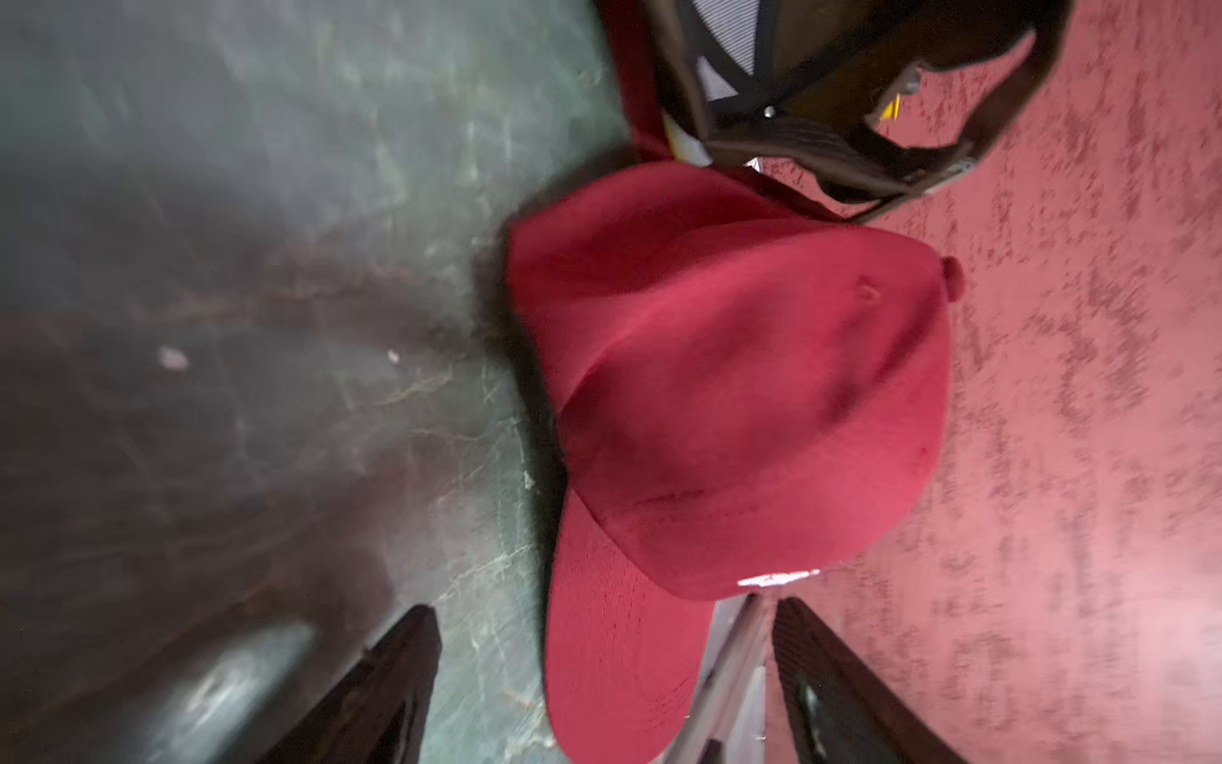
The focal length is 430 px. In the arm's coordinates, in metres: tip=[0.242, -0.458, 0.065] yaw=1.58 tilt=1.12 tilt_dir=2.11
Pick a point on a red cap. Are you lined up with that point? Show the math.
Red cap: at (740, 335)
Going straight down, the gripper lands at: (454, 575)
Error right in the image ≈ 0.035 m
Error up in the image ≈ 0.061 m
Image right, in the arm's axes = (cos(yaw), sin(yaw)) = (cos(1.58), sin(1.58)) = (-0.009, 1.000)
Image up, in the arm's axes = (-sin(yaw), cos(yaw)) = (-1.000, -0.009)
Move = error right · image right + error up · image up = 0.035 · (-0.009, 1.000) + 0.061 · (-1.000, -0.009) = (-0.061, 0.034) m
Target = tip + move = (0.242, -0.458) + (-0.061, 0.034) = (0.181, -0.424) m
Distance to move = √((-0.061)² + 0.034²) = 0.070 m
Lined up (within 0.02 m)? 0.070 ≥ 0.02, so no
